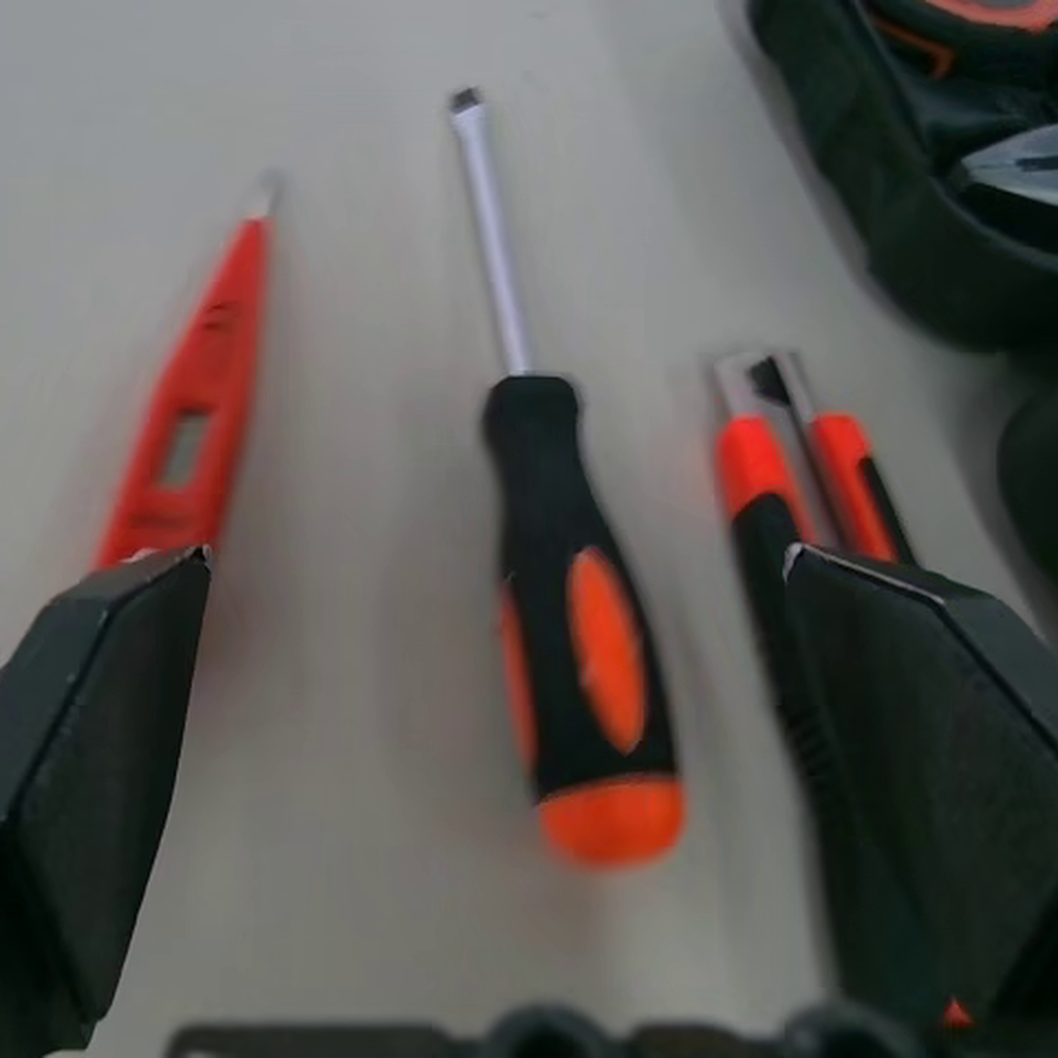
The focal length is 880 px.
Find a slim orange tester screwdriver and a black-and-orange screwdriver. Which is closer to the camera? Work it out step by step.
Slim orange tester screwdriver: at (195, 397), depth ≈ 16.9 cm
Black-and-orange screwdriver: at (576, 598), depth ≈ 14.3 cm
Comparison: 14.3 < 16.9
Answer: black-and-orange screwdriver
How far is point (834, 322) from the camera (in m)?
0.207
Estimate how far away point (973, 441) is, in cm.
19.1
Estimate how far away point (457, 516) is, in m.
0.170
